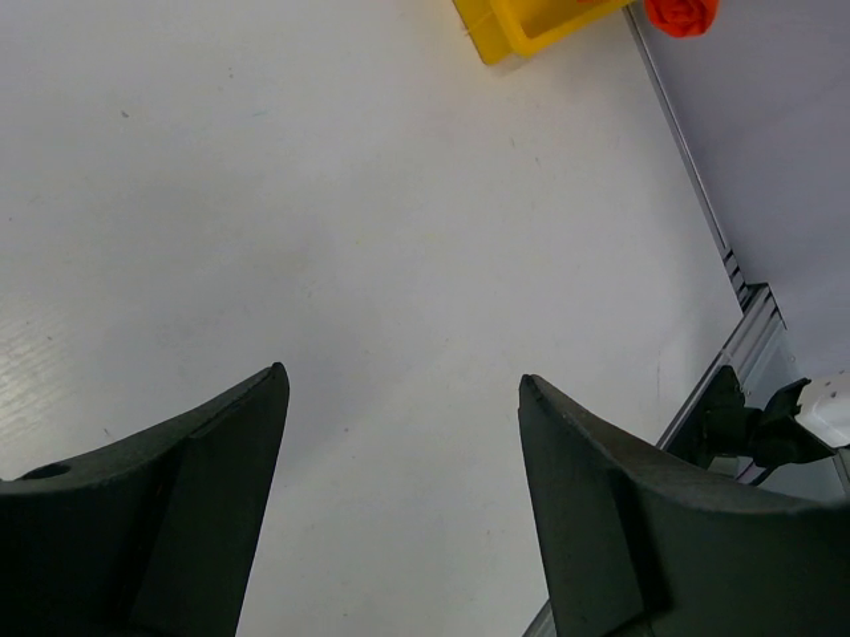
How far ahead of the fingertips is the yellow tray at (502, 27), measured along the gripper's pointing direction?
Estimated 16.6 in.
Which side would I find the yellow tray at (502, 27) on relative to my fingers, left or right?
Right, judging by the image.
